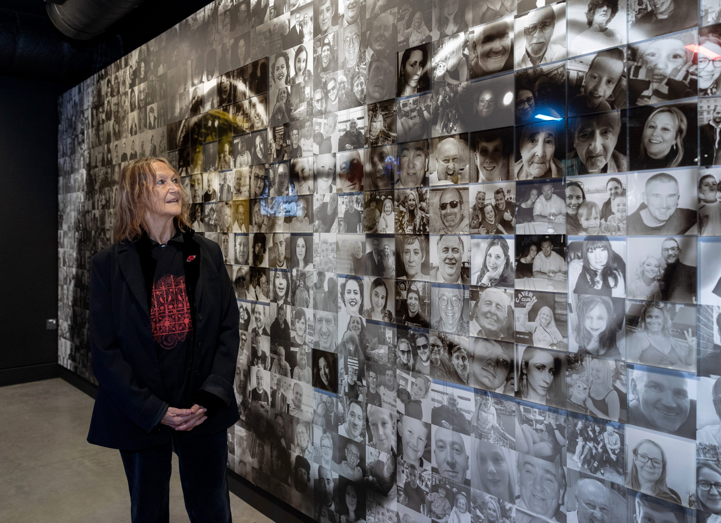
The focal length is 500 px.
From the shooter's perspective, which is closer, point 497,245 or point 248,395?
point 497,245

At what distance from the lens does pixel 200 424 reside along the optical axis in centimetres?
179

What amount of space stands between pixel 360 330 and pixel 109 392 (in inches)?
38.3

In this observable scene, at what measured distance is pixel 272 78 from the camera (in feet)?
8.52

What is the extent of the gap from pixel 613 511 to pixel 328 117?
1823 millimetres

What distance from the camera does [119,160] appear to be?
4.18m

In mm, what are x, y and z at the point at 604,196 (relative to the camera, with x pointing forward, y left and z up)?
(1409, -687, 184)

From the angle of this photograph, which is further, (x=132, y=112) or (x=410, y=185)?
(x=132, y=112)

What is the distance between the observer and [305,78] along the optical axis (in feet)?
7.89

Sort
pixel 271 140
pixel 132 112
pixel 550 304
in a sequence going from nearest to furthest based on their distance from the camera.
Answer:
pixel 550 304
pixel 271 140
pixel 132 112

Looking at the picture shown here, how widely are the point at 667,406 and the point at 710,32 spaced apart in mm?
946

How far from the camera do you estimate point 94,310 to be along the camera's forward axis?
1746 mm

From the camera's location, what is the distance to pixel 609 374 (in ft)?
4.61

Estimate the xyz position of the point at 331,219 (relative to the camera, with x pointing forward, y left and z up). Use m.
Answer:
(2.28, 0.13, 0.19)

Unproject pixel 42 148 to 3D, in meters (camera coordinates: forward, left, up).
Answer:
(5.37, 3.42, 1.21)

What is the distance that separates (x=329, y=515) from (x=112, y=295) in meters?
1.38

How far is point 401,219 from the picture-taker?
195 cm

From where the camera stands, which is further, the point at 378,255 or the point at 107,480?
the point at 107,480

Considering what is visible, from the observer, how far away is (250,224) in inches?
110

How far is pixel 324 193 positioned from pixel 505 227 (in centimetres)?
96

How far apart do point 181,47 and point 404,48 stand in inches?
79.5

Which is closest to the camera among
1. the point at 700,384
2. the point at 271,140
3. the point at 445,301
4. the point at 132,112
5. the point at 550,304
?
the point at 700,384

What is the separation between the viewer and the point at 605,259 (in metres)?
1.40
